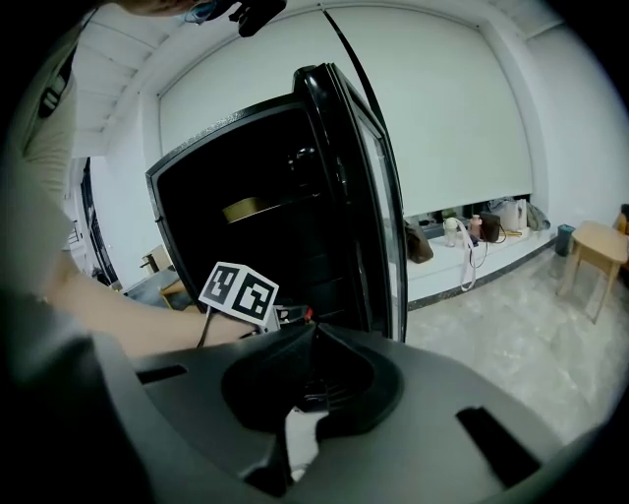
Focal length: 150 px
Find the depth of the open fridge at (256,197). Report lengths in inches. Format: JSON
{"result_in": 15.1}

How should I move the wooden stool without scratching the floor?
Lift it, don't drag it.

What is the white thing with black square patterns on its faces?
It is a cube with printed fiducial markers.

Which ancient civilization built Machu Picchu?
The Inca

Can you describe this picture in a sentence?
A fisheye view from a gripper shows a black cabinet standing open in a pale room, with a person's arm on the left, a cluttered window ledge and a wooden stool on the right.

